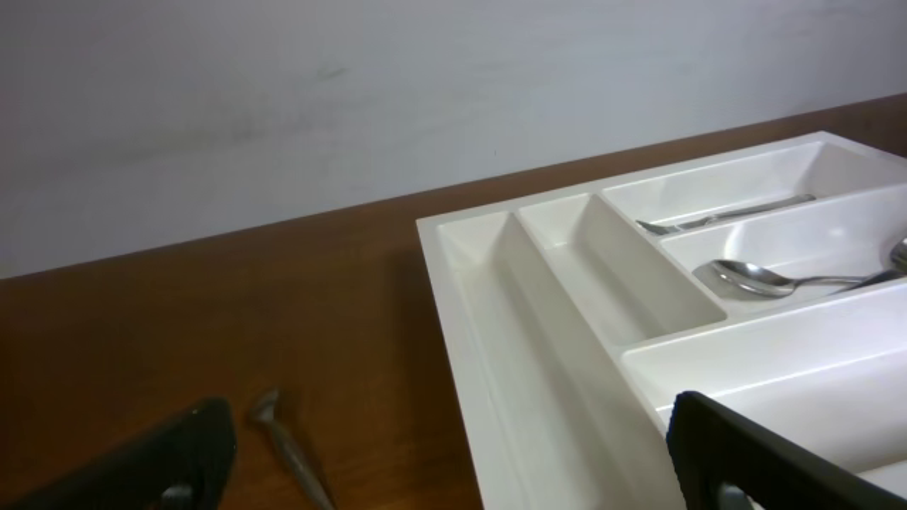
Operator: Relative to where the hand is now, is the utensil at column 262, row 410 left or right?
Robot: left
Operator: Tell me the distance from the viewpoint to the utensil at column 262, row 410.
Robot: 32.1 centimetres
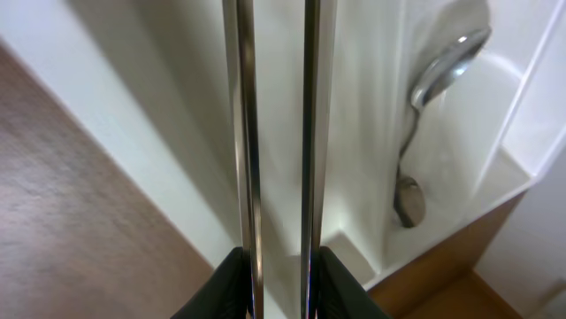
Operator: Relative to where the hand is now, is the metal spoon left or right?
Robot: right
Operator: Tell me the distance from the viewpoint to the metal spoon.
Robot: 18.4 centimetres
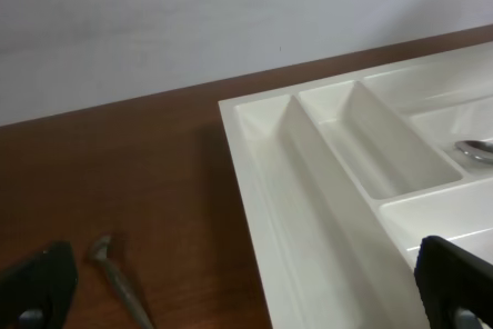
Operator: Relative to where the hand is now, is the spoon at column 488, row 152 left or right?
Robot: right
Operator: Tell me the distance from the viewpoint to the spoon at column 488, row 152.
Robot: 35.5 centimetres
